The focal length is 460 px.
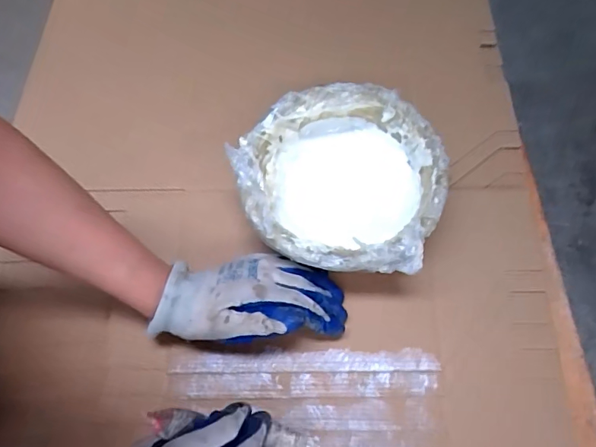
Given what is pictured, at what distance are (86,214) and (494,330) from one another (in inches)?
15.01

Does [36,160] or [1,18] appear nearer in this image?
[36,160]

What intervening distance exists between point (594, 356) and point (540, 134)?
68.4 cm

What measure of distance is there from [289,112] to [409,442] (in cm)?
33.1

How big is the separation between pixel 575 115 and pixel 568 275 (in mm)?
546

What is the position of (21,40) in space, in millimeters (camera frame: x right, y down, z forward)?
(-988, -655, 1712)

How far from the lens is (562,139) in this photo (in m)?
1.446

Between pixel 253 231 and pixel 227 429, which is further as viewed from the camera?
pixel 253 231

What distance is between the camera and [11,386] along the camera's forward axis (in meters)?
0.462

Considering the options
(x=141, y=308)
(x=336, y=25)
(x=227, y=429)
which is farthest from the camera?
(x=336, y=25)

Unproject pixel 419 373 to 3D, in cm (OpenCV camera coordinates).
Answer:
(11.3, 14.0, 42.9)

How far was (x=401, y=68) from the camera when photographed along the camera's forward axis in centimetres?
92.6

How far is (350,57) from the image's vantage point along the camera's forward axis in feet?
3.286

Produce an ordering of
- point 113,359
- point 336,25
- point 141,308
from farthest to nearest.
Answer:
point 336,25 > point 113,359 > point 141,308

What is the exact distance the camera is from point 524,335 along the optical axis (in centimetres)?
44.4

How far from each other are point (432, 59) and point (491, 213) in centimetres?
45.5

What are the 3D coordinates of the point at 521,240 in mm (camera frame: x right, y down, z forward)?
(236, 18, 480)

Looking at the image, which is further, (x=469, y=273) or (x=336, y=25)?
(x=336, y=25)

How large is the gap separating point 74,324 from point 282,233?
0.232 m

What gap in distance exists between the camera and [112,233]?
0.390 meters

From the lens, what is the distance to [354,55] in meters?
0.994

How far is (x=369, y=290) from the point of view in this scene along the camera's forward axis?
1.497 feet

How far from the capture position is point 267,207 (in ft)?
1.422
